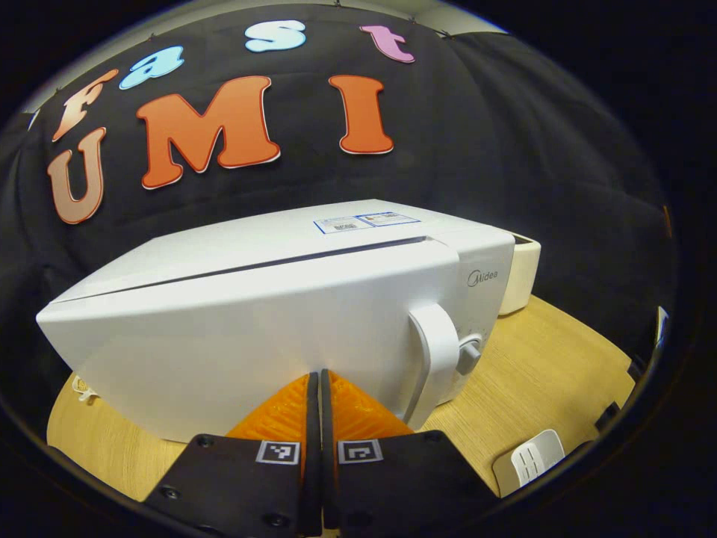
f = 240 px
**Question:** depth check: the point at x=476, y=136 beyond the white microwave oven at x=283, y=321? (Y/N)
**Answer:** Y

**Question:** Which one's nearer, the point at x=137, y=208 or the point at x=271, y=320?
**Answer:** the point at x=271, y=320

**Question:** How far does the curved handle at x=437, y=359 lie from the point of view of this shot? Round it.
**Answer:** 12 centimeters

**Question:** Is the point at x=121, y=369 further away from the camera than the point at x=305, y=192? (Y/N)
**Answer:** N

